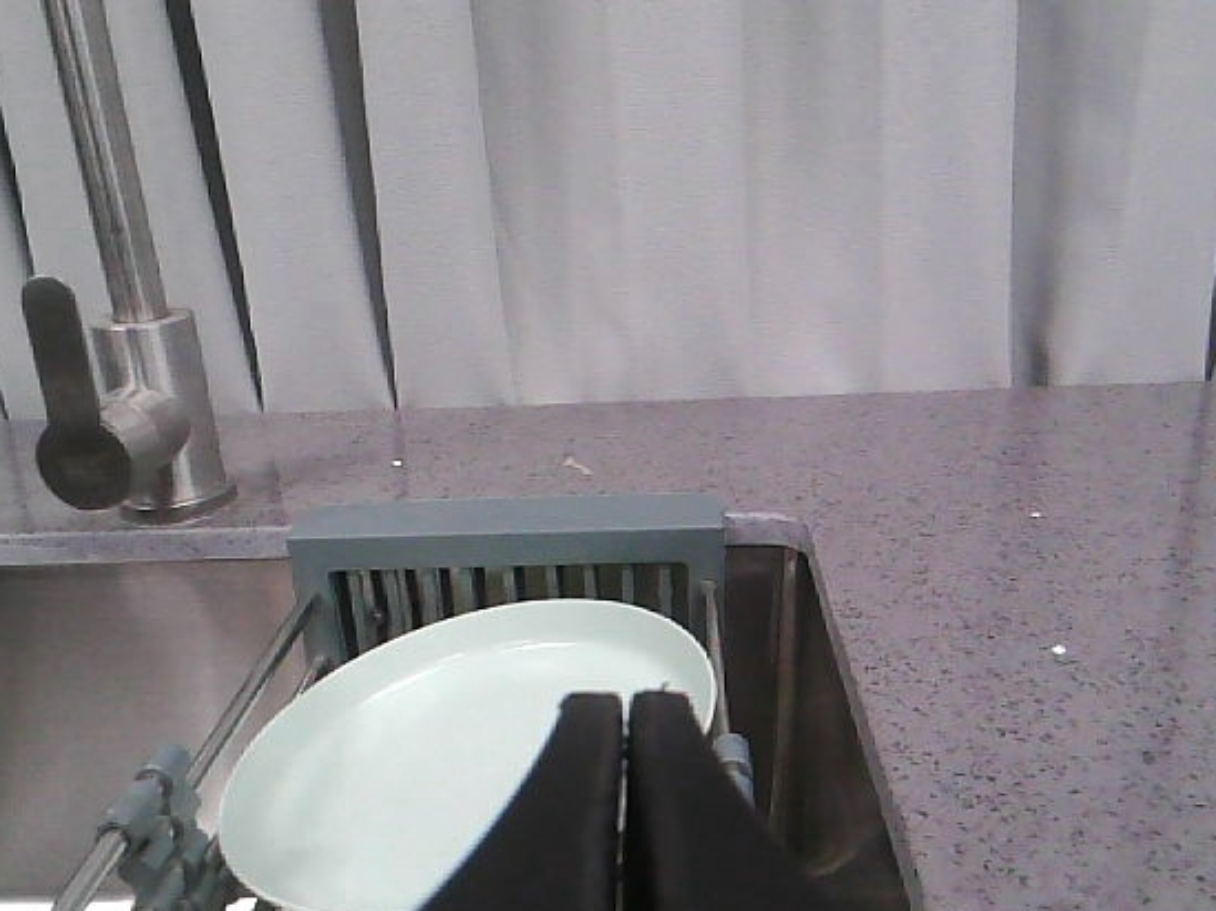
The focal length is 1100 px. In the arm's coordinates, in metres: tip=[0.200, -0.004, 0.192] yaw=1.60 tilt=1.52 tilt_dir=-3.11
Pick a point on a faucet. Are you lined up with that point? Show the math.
Faucet: pixel (129, 442)
Going straight down, the gripper lands: below the image
Offset right in the image ≈ -0.208 m
Offset up in the image ≈ 0.338 m
Image right, in the arm's axes = (cos(yaw), sin(yaw)) = (cos(1.60), sin(1.60)) = (-0.029, 1.000)
Image up, in the arm's axes = (-sin(yaw), cos(yaw)) = (-1.000, -0.029)
Move = offset right × image right + offset up × image up = -0.208 × (-0.029, 1.000) + 0.338 × (-1.000, -0.029) = (-0.332, -0.218) m
Goal = tip + move = (0.200, -0.004) + (-0.332, -0.218) = (-0.132, -0.222) m
Distance to move = √((-0.332)² + (-0.218)²) = 0.397 m
Lined up (within 0.02 m)? 0.397 ≥ 0.02, so no
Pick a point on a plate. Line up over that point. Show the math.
Plate: pixel (366, 792)
Going straight down, the gripper lands: below the image
Offset right in the image ≈ -0.102 m
Offset up in the image ≈ 0.235 m
Image right, in the arm's axes = (cos(yaw), sin(yaw)) = (cos(1.60), sin(1.60)) = (-0.029, 1.000)
Image up, in the arm's axes = (-sin(yaw), cos(yaw)) = (-1.000, -0.029)
Move = offset right × image right + offset up × image up = -0.102 × (-0.029, 1.000) + 0.235 × (-1.000, -0.029) = (-0.232, -0.109) m
Goal = tip + move = (0.200, -0.004) + (-0.232, -0.109) = (-0.032, -0.113) m
Distance to move = √((-0.232)² + (-0.109)²) = 0.256 m
Lined up to begin with (within 0.02 m)? 0.256 ≥ 0.02, so no
